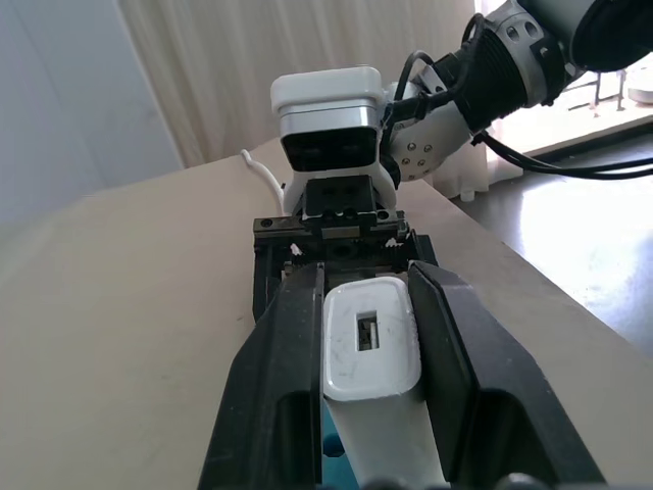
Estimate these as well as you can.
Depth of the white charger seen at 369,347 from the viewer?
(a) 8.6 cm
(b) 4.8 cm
(a) 8.6 cm
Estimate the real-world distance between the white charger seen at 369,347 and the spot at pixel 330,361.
1.0 cm
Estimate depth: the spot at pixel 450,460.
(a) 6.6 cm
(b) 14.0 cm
(a) 6.6 cm
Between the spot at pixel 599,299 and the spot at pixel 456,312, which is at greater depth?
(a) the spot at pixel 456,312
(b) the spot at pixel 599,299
(b) the spot at pixel 599,299
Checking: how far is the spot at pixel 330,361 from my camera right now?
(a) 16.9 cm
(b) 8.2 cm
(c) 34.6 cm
(b) 8.2 cm
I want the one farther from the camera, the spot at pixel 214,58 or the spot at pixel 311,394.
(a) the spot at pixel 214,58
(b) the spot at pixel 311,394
(a) the spot at pixel 214,58
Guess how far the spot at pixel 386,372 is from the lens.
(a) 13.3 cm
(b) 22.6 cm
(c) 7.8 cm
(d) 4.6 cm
(c) 7.8 cm
